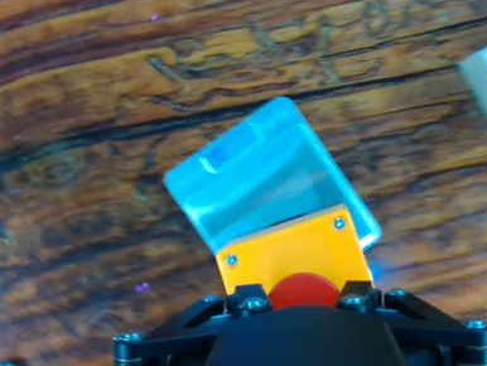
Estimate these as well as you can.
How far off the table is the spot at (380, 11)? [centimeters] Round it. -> Its height is 0 cm.
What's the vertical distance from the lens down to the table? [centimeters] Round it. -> The camera is at 42 cm.
